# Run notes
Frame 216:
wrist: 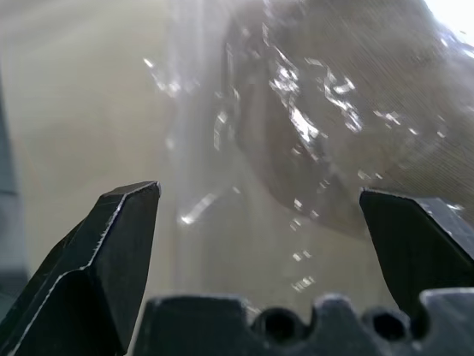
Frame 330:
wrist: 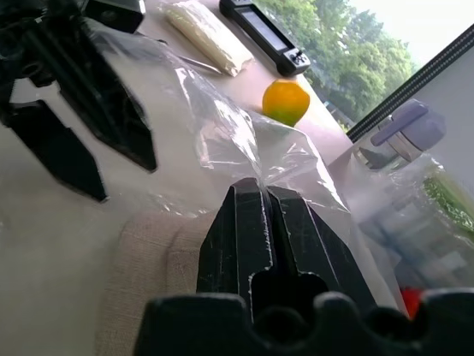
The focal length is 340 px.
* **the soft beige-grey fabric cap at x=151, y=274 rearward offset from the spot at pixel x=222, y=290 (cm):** 14
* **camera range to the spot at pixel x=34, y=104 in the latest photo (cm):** 18
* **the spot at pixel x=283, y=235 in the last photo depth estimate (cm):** 7
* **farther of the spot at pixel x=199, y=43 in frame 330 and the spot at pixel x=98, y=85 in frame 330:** spot at pixel x=199, y=43 in frame 330
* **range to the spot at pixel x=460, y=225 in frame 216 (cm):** 7
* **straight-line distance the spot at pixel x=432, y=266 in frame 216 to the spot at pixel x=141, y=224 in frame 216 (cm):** 7
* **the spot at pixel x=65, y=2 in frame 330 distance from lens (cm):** 15
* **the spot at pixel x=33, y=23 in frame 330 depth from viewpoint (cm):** 15
